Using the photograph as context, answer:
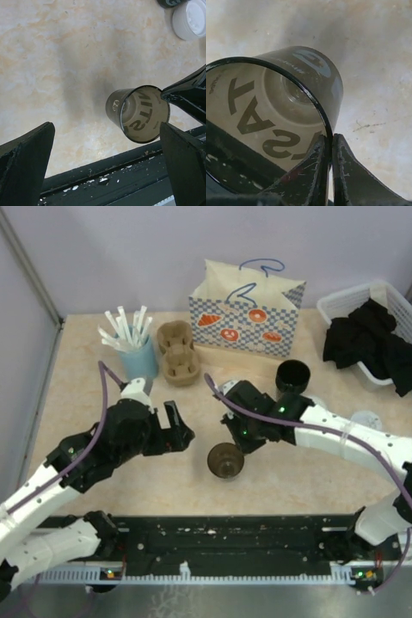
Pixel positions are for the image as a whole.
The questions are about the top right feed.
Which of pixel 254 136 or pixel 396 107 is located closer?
pixel 254 136

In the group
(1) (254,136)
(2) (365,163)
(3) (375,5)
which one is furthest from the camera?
(2) (365,163)

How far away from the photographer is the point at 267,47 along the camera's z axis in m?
0.27

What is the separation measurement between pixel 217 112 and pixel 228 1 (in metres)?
0.12

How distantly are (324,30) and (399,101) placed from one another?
3.65 inches

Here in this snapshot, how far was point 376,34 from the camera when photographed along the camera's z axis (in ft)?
0.80

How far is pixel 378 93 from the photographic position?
0.26 metres

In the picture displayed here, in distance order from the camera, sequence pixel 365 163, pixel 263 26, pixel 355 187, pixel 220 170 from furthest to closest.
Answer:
pixel 365 163 > pixel 263 26 > pixel 220 170 > pixel 355 187

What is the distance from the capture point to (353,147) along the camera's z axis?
28.6 centimetres

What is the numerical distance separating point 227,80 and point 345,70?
0.11 metres

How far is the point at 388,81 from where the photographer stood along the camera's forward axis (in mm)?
255

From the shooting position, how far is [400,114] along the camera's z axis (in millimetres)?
264

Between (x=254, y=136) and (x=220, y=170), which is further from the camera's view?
(x=254, y=136)

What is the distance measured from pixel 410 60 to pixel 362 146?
96 millimetres

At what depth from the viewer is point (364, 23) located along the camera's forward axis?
24.1 centimetres

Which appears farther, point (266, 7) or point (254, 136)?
point (266, 7)

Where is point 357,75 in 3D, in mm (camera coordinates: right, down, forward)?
(44, -25, 259)

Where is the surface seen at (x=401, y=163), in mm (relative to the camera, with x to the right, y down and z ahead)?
(93, 61, 282)

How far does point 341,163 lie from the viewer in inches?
4.03

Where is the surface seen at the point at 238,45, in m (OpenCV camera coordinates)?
(-0.063, -0.052, 0.271)

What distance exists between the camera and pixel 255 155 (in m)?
0.20

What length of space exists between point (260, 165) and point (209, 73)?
0.07m

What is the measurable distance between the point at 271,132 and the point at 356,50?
0.10 meters
